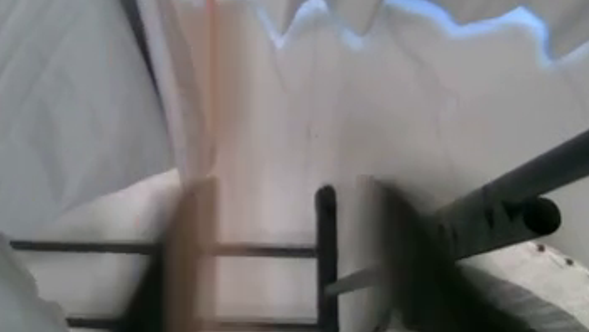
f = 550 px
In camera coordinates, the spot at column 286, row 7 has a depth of 1116 millimeters.
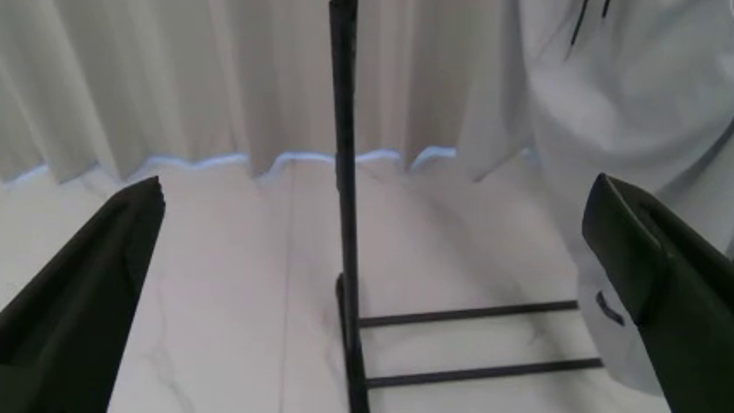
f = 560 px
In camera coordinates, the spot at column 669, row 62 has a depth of 653 millimeters.
